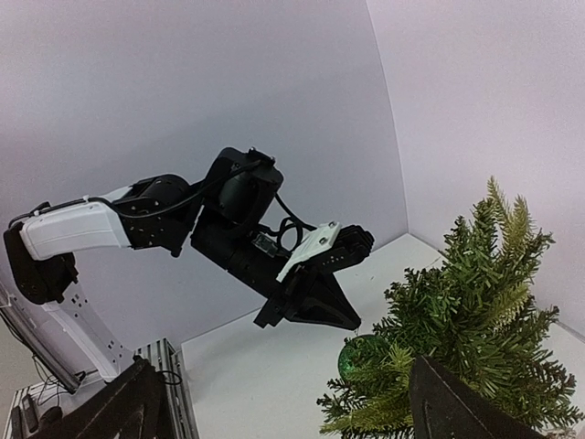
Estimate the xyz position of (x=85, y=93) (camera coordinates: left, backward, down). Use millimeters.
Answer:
(379, -479, -239)

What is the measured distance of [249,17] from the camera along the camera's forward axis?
54.4 centimetres

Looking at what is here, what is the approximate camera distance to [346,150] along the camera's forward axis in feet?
2.384

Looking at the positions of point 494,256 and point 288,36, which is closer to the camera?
point 494,256

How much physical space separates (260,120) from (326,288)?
429 millimetres

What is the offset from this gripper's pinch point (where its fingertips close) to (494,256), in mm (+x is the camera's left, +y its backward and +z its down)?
(-144, -89, -27)

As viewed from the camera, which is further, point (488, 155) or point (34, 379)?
point (34, 379)

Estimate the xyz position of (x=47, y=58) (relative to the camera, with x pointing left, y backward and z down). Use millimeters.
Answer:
(452, -424, -306)

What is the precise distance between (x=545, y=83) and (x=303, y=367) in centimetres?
67.8

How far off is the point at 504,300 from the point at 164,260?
628mm

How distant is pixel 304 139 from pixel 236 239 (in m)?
0.423

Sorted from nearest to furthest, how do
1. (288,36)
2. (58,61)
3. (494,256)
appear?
(494,256), (58,61), (288,36)

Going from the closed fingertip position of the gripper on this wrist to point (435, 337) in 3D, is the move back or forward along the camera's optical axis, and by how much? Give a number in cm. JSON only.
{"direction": "forward", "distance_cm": 13.4}

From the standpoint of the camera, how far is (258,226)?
1.113ft

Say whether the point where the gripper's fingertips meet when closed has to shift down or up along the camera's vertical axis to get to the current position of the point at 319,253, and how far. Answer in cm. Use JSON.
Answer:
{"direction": "up", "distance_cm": 2.3}

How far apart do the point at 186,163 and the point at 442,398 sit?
0.606 meters

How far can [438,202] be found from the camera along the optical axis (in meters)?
0.724

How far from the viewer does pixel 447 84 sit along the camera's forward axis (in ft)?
1.779

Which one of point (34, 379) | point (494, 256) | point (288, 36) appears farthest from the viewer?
point (34, 379)

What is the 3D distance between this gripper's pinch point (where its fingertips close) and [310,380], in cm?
53.0

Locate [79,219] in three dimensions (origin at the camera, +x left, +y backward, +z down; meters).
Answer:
(0.235, -0.307, 0.000)

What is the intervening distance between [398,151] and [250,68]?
437 millimetres

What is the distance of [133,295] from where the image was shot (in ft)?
2.120

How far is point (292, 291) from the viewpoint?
29.3cm

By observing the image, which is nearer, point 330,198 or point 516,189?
point 516,189

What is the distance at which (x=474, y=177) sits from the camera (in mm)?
582

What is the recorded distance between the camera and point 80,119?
0.492 meters
